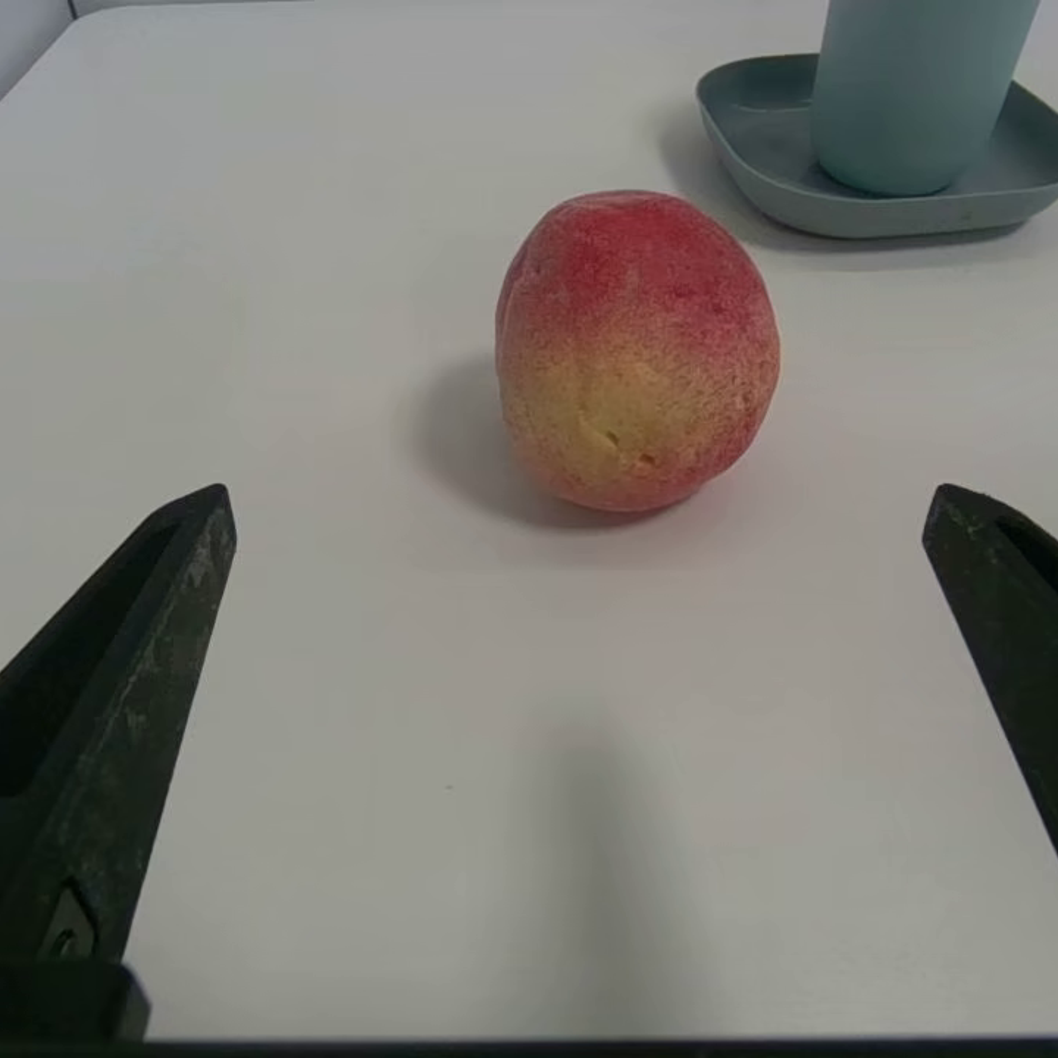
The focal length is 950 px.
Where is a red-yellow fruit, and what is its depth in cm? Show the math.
Position in the image: (637, 325)
Edge pixels: (637, 191), (637, 510)
Size in pixels = 510 − 191 = 319 px
True size ≈ 7.4 cm
Distance from the camera = focal length × true size / size in pixels = 950 × 7.4 / 319 = 22.0 cm
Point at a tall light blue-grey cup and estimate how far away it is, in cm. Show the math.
Position in the image: (917, 60)
Edge pixels: (813, 97), (1004, 97)
Size in pixels = 1004 − 813 = 191 px
True size ≈ 6.5 cm
Distance from the camera = focal length × true size / size in pixels = 950 × 6.5 / 191 = 32.3 cm
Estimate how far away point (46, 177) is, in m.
0.402
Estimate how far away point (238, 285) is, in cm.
33.5
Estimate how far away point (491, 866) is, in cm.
18.3
